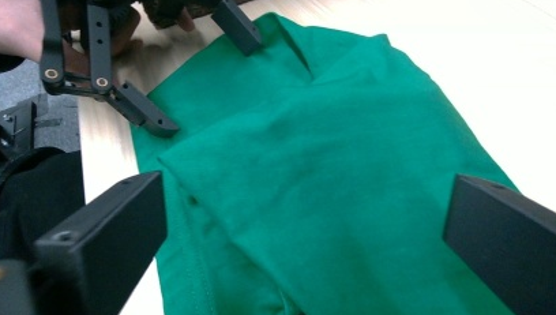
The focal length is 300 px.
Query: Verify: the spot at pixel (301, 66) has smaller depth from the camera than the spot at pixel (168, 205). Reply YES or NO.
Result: NO
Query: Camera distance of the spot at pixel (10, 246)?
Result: 24.1 centimeters
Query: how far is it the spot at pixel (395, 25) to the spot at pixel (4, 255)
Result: 37.5 centimeters
